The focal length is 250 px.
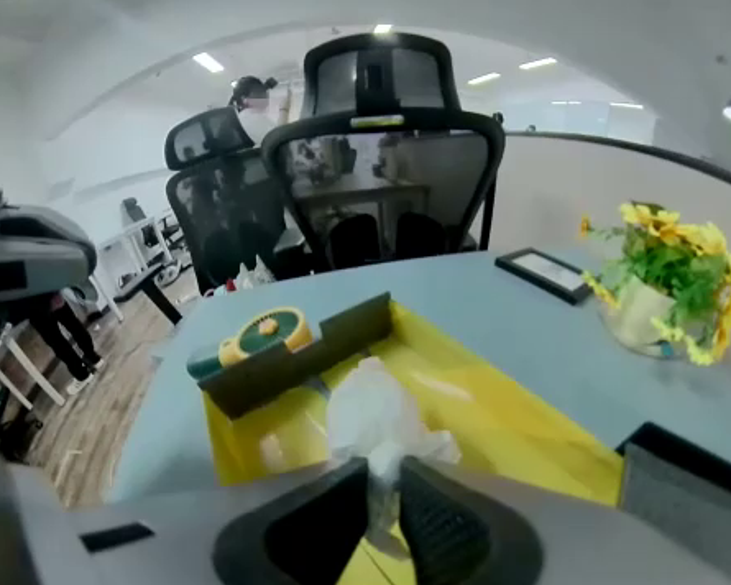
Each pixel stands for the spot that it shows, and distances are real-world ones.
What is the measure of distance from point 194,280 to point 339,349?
3.019 m

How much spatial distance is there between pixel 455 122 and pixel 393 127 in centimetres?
12.5

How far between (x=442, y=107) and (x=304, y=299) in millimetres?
436

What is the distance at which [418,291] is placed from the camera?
35.3cm

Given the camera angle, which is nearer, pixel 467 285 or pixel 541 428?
pixel 541 428

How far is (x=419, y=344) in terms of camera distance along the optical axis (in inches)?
9.09

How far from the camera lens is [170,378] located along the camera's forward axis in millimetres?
251

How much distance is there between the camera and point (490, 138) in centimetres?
44.8

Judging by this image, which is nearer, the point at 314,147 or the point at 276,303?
the point at 276,303

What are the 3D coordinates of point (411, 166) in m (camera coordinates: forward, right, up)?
(0.503, 0.093, 0.269)

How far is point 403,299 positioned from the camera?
0.338m

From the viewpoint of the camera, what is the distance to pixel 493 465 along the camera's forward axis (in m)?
0.135

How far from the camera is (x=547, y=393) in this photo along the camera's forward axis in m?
0.181

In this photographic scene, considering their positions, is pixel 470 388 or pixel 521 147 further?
pixel 521 147

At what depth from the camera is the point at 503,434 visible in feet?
0.502

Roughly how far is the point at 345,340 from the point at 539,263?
376mm

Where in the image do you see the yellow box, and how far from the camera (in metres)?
(516, 409), 0.148 metres

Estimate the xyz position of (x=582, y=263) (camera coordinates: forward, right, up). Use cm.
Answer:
(38.8, 42.1, 7.1)
